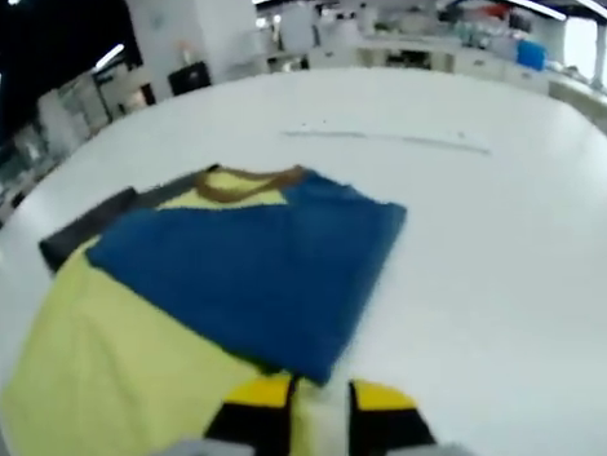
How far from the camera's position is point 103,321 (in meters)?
0.180

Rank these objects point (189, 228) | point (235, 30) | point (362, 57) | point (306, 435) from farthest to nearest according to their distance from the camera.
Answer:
point (235, 30)
point (362, 57)
point (189, 228)
point (306, 435)

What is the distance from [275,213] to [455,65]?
2186 millimetres

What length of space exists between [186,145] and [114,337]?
0.392 m

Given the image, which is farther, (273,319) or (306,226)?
(306,226)

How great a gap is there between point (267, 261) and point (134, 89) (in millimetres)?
5790

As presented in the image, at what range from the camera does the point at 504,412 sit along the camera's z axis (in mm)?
88

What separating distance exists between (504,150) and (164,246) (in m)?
0.416

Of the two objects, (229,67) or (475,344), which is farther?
(229,67)

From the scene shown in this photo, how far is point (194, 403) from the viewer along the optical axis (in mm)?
123

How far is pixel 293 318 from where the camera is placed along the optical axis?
0.497 ft

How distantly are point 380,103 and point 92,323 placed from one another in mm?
526

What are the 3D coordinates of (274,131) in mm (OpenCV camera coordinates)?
(-47, -156, 416)

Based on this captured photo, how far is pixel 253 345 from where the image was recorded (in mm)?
140

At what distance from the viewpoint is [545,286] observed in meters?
0.135

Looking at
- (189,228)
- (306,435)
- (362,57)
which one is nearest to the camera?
(306,435)

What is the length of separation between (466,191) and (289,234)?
0.565 ft

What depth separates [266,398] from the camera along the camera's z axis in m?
0.079

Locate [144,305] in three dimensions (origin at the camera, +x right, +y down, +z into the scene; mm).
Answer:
(-130, 59, 186)

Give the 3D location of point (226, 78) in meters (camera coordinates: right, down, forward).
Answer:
(-0.781, -1.532, 2.385)

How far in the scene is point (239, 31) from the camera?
92.28 inches

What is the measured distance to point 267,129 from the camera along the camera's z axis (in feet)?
1.392

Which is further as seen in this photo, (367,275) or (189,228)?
(189,228)
